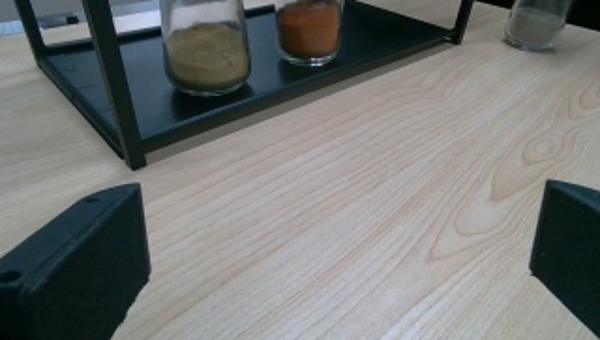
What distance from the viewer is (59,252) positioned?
0.206 ft

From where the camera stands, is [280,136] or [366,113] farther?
[366,113]

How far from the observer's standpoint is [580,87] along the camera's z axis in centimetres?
39.6

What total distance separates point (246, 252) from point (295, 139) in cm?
11.0

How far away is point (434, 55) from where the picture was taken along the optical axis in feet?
1.46

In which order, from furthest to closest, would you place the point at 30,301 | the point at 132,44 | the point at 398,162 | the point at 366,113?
the point at 132,44
the point at 366,113
the point at 398,162
the point at 30,301

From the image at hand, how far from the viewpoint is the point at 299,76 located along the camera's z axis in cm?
35.8

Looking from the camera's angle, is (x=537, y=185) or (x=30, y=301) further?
(x=537, y=185)

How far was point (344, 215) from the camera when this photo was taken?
23.1cm

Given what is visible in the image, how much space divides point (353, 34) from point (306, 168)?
24.8 cm

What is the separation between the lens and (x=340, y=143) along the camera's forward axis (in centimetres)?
29.0

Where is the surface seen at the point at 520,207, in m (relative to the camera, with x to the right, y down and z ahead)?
(0.132, 0.023, 0.245)

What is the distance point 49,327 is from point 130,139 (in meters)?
0.20

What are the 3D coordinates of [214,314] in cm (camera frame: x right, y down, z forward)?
(-3.7, 6.2, 17.4)

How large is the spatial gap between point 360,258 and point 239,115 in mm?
154

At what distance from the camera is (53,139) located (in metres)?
0.27

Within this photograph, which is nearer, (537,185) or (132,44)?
(537,185)

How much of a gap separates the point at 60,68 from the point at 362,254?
0.30 meters

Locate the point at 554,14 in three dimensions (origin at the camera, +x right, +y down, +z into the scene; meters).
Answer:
(0.273, -0.167, 0.439)

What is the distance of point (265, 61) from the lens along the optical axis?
14.98 inches

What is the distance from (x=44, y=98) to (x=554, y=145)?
39.5cm

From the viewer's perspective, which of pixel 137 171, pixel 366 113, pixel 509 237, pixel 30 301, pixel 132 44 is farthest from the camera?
pixel 132 44

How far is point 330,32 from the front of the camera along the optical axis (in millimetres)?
364
